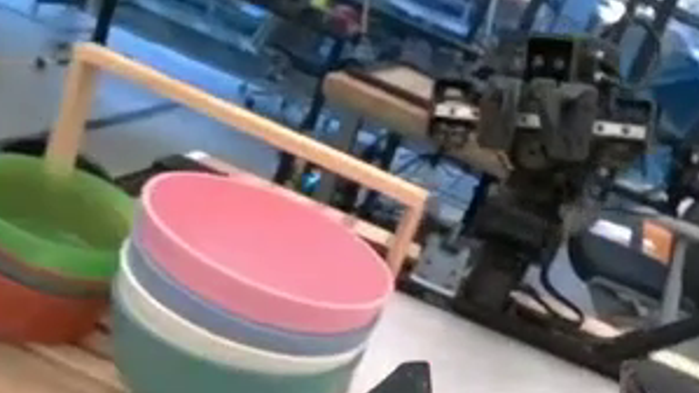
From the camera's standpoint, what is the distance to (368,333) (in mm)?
439

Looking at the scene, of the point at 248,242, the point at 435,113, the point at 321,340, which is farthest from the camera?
the point at 435,113

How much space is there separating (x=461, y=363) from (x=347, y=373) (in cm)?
26.1

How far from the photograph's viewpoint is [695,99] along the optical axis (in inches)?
172.04

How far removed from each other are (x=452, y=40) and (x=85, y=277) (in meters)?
4.236

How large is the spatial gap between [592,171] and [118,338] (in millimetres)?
434

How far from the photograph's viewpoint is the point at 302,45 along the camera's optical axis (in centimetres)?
463.4

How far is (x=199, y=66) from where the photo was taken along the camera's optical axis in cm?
479.8

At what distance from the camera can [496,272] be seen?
0.778 meters

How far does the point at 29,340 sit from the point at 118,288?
3.71 inches

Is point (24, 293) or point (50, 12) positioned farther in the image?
point (50, 12)

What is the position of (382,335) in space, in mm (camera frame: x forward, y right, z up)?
(682, 31, -126)

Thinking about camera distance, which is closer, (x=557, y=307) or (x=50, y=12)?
(x=557, y=307)

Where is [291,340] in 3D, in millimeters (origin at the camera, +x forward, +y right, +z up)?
(399, -29, -76)

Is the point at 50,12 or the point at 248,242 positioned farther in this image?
the point at 50,12

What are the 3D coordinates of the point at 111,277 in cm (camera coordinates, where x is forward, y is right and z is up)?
(46.8, -13.9, -4.9)

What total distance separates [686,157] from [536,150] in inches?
76.29

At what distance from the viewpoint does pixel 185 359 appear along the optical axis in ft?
1.312

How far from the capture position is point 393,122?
6.985 feet

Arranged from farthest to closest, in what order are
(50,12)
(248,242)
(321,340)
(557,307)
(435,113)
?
1. (50,12)
2. (557,307)
3. (435,113)
4. (248,242)
5. (321,340)

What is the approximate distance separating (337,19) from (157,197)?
4.296 metres

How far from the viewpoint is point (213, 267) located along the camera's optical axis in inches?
15.11

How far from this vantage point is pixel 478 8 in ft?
14.603
